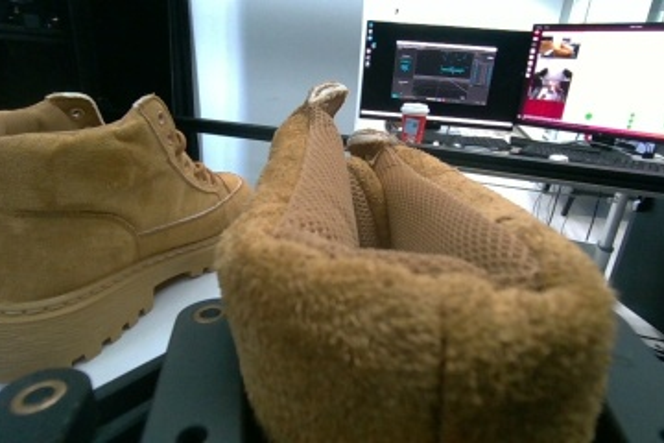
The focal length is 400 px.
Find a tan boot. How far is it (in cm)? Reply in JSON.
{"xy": [96, 216], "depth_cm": 22.9}
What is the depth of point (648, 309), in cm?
150.4
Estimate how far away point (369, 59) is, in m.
1.526
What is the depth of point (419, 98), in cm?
155.1
